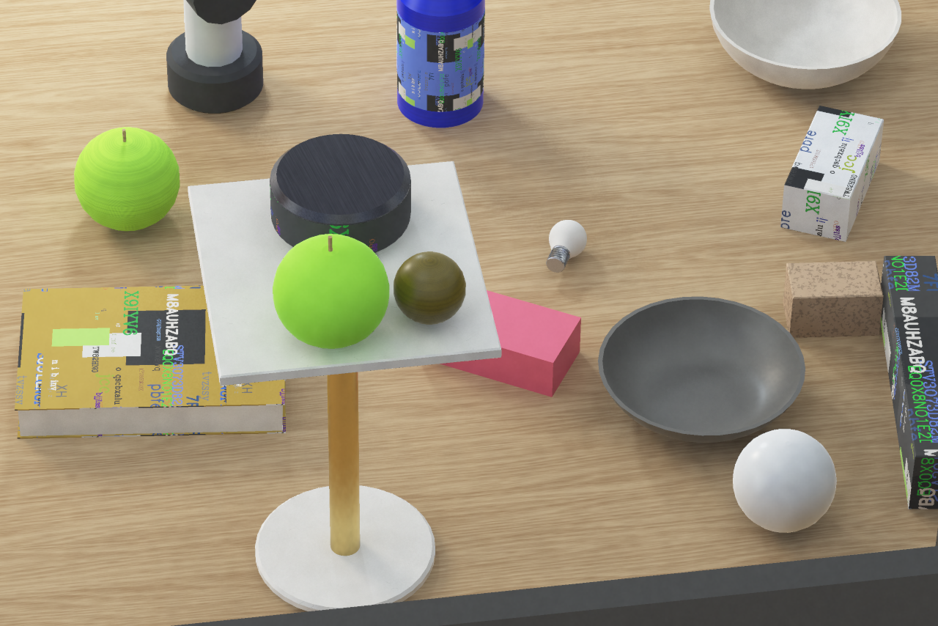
(1) When you look at this picture and think about how far things are from the camera, which would you say is nearer, the box near <832, 173> or the point at <263, 223>?
Solution: point at <263, 223>
(2) How far is the point at <412, 559> from me, looking through this camera, in cm? Digits only.
Solution: 236
(3) the book near <130, 368> further than 100 cm from cam
(Y/N)
Solution: Y.
(4) For this image, determine the depth of the point at <333, 550>. Answer in cm. Digits only.
Solution: 237
(5) Estimate depth: the bowl near <701, 368>. Answer in cm. Digits only.
Solution: 251
